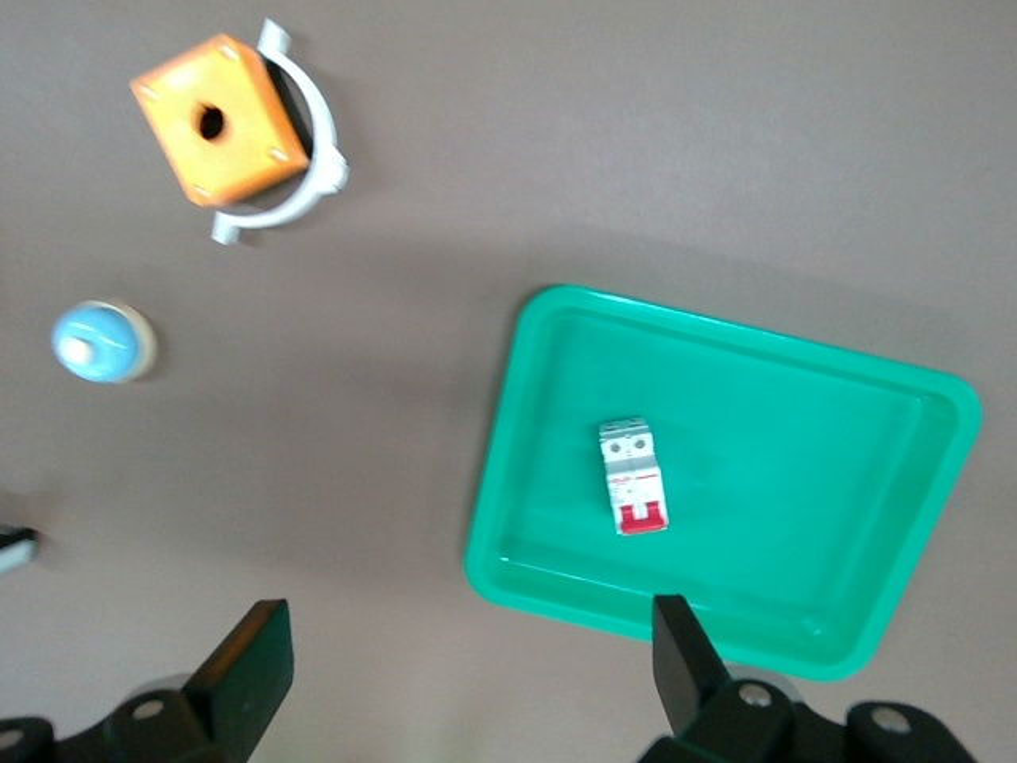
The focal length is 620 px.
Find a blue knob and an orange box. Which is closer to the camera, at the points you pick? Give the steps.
Blue knob: pixel (104, 340), depth ≈ 45.9 cm
Orange box: pixel (213, 110), depth ≈ 38.8 cm
Compare the depths: 38.8 < 45.9
Answer: orange box
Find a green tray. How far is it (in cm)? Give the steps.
Position in the image: (811, 457)
Edge pixels: (493, 435), (927, 538)
Span in the image = sqrt((927 - 493)^2 + (538 - 435)^2) = 446 px
Actual span ≈ 32.9 cm
Depth = focal length * actual span / span in the image = 620 * 32.9 / 446 = 45.7 cm
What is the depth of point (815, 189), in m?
0.420
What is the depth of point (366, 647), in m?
0.559
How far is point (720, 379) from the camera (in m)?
0.460
